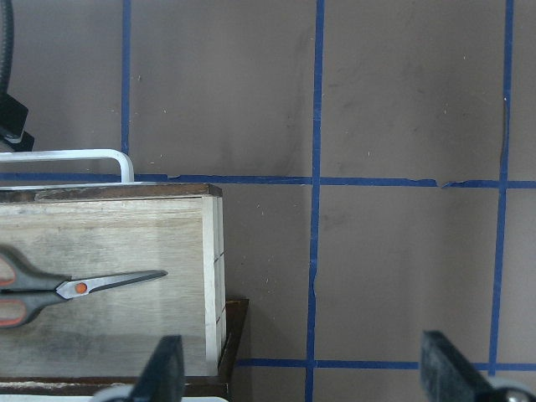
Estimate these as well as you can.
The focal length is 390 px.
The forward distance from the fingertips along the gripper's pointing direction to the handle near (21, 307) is twenty centimetres.
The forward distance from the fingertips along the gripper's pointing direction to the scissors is twenty-one centimetres.
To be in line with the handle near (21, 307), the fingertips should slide twenty-five centimetres left.
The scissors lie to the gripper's left.
